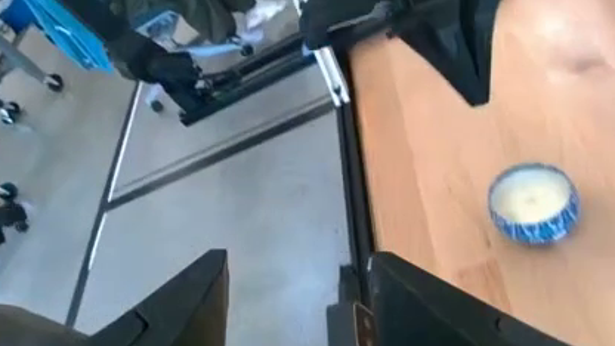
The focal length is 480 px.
Compare pixel (x=25, y=249) with pixel (x=195, y=200): which one is closer to the camera?
[A] pixel (x=195, y=200) [B] pixel (x=25, y=249)
A
Which of pixel (x=48, y=209) or pixel (x=614, y=249) is the shorter distance from the camera?
[A] pixel (x=614, y=249) [B] pixel (x=48, y=209)
A
What is the direct line distance between pixel (x=614, y=249) and pixel (x=195, y=200)?
[A] 0.95 m [B] 1.82 m
B
Need to know if pixel (x=61, y=237) is further from the camera than pixel (x=478, y=173).
[A] No [B] Yes
B
In the actual world, pixel (x=59, y=190) is how far from pixel (x=25, y=249)?
[A] 0.26 m [B] 0.11 m [C] 0.39 m [D] 0.17 m
C
